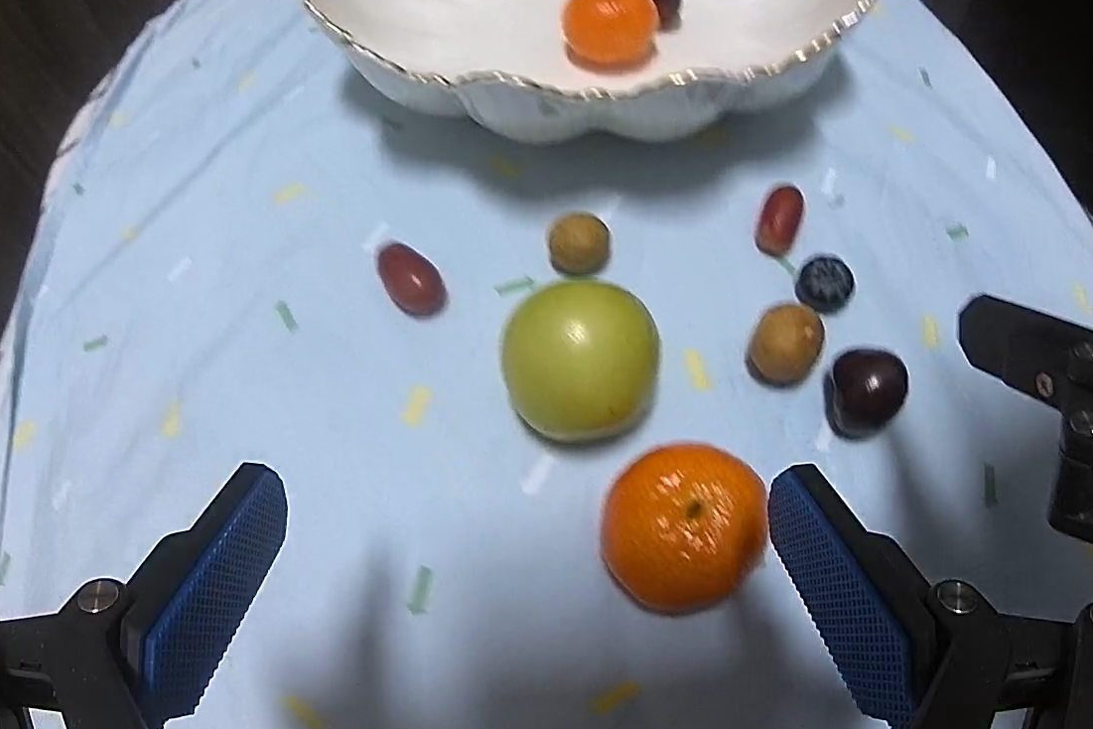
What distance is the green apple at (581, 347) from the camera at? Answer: About 0.168 meters from the camera.
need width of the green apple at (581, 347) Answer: It's about 0.046 meters across.
